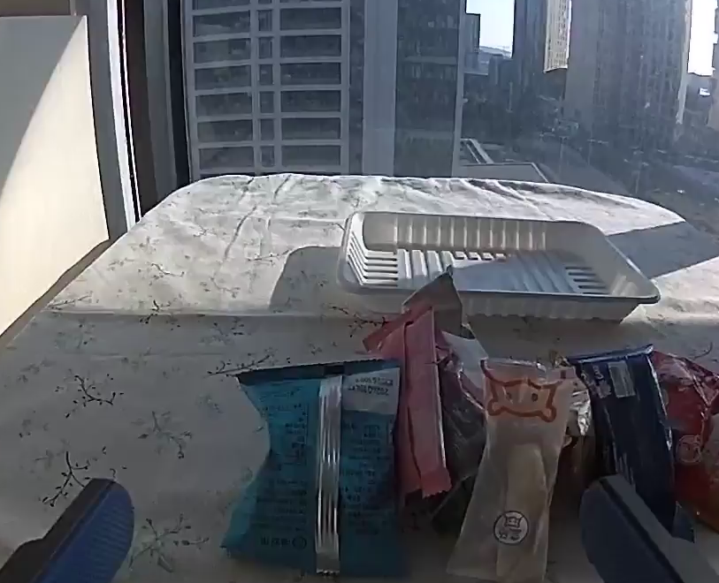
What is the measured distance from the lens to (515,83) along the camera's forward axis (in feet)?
2.705

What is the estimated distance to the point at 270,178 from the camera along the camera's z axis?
83.9cm

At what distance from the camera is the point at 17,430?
0.292 metres

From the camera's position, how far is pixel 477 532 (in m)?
0.213

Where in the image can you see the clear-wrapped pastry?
[508, 491]

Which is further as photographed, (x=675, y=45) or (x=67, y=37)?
(x=675, y=45)

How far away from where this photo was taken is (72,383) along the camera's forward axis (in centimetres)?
34.3

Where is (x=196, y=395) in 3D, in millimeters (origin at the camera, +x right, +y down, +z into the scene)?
(-106, 67, 338)

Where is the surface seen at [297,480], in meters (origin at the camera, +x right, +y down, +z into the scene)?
(-0.027, 0.082, 0.224)

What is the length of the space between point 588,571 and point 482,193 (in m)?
0.640

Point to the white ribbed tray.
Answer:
[494, 264]

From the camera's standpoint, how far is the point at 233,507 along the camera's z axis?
0.253 metres

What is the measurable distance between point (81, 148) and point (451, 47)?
58.6 cm

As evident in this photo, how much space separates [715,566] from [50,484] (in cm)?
35.9

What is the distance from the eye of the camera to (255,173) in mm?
916

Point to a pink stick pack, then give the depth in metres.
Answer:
(416, 403), 0.253 metres

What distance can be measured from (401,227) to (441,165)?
1.136 ft

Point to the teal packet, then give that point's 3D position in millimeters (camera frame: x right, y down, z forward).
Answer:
[317, 465], at (-18, 75, 227)

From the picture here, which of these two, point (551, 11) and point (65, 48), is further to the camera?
point (551, 11)

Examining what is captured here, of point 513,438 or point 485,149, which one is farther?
point 485,149

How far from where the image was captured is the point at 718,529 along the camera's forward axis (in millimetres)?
225
